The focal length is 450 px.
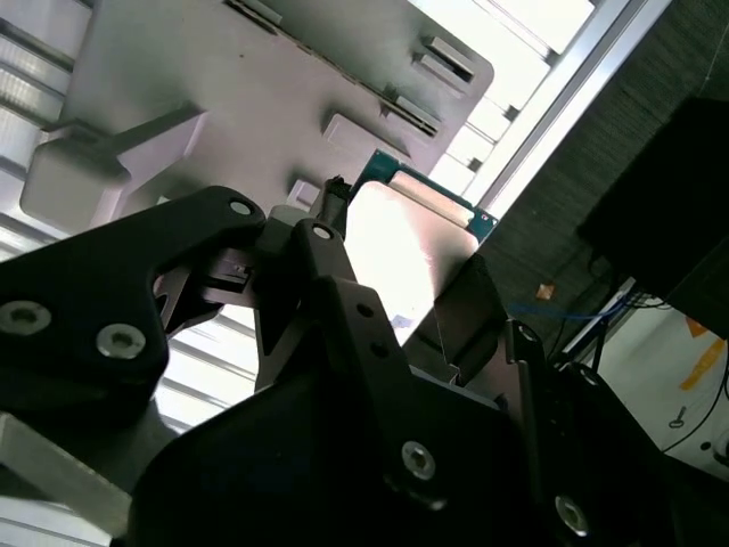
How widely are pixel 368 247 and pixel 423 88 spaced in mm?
170

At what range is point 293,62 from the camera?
0.868 ft

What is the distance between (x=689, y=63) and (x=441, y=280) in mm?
1223

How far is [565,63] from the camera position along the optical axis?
0.28 meters

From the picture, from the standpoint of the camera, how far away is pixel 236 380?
0.38 meters

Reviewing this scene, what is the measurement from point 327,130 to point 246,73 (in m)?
0.06

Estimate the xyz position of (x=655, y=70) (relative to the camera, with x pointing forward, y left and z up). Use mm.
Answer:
(1022, -670, 461)

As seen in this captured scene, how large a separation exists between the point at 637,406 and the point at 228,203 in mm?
1536

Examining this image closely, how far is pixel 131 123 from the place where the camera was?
0.906 ft

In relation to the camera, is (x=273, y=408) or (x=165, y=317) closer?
(x=273, y=408)

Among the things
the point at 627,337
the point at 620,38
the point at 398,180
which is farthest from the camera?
the point at 627,337

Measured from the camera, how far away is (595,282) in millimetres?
1280

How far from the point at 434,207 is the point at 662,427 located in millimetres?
1598

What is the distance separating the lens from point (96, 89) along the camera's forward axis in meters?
0.27

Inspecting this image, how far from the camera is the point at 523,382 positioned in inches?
3.76

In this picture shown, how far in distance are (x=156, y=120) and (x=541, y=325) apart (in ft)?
4.28

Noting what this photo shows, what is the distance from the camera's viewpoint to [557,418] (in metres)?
0.09

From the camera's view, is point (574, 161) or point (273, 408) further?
point (574, 161)

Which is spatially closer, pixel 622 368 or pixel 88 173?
pixel 88 173

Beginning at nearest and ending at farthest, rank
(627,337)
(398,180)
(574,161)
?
(398,180)
(574,161)
(627,337)

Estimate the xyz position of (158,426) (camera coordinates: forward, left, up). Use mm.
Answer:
(64, 29, -22)

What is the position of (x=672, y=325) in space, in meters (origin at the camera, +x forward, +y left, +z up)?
(1.186, -0.822, -0.144)

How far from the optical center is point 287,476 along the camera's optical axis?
61 mm
